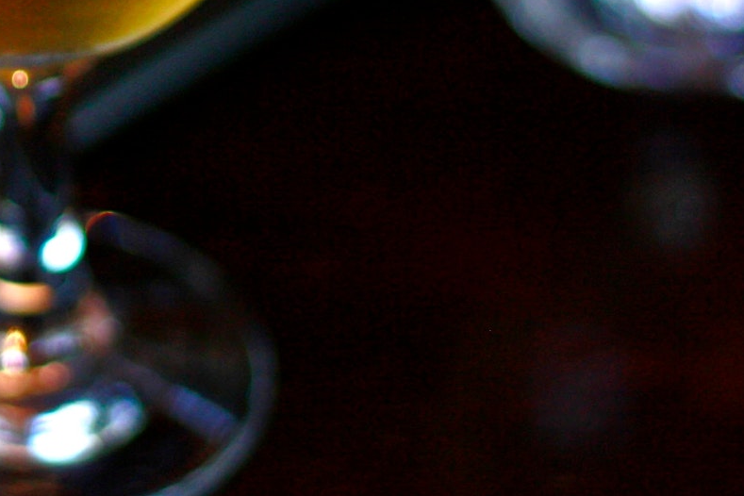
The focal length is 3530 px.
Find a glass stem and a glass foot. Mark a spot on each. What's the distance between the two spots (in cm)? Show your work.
Glass stem: pixel (25, 304), depth ≈ 48.4 cm
Glass foot: pixel (29, 421), depth ≈ 47.9 cm
Difference across the image ≈ 1.5 cm
Depth difference = 48.4 - 47.9 = 0.5 cm
Distance = √(difference across the image² + depth difference²) = √(1.5² + 0.5²) = 1.6 cm
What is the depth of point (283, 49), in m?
0.509
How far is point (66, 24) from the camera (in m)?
0.426
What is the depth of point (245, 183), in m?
0.493
